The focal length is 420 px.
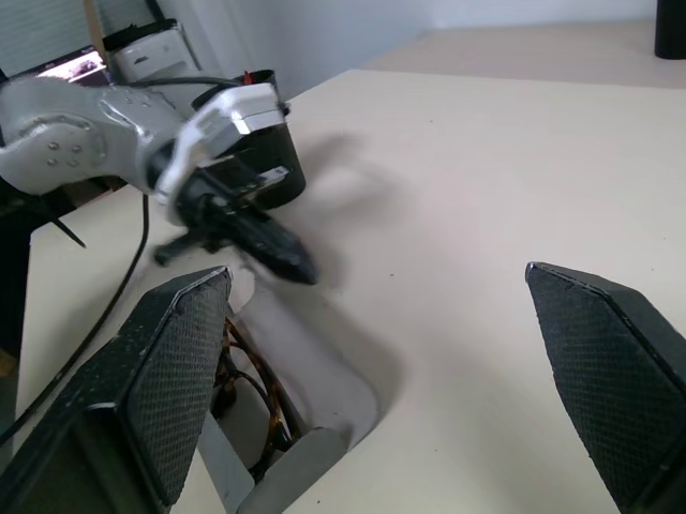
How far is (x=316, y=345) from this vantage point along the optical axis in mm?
262

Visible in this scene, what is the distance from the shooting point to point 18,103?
265 mm

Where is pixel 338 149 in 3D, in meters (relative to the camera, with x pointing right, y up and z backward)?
(0.000, 0.125, -0.497)

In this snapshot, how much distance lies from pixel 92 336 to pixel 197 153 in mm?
189

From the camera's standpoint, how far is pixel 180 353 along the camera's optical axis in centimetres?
7.1

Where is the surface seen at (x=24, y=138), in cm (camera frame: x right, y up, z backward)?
(-19.6, 7.3, -26.1)

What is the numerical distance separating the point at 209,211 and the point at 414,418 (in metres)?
0.184

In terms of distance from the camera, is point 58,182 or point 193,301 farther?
point 58,182

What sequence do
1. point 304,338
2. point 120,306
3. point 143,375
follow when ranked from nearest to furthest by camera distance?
point 143,375 < point 304,338 < point 120,306

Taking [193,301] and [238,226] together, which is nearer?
[193,301]

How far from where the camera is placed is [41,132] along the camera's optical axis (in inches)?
10.34

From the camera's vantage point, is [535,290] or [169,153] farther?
[169,153]

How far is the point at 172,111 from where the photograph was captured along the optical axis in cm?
31.8

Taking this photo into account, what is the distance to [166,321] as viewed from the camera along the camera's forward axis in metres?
0.069

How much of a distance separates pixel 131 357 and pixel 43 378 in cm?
34.7

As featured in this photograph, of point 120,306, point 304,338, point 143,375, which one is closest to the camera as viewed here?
point 143,375

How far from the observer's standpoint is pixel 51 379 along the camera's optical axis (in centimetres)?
32.5

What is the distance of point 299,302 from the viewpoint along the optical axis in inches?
11.84

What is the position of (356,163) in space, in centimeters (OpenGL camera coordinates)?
(2.0, 9.9, -45.5)

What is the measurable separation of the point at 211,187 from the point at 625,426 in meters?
0.265

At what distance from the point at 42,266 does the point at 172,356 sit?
541 millimetres

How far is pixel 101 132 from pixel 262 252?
13.6 cm

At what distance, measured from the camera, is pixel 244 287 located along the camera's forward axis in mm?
336
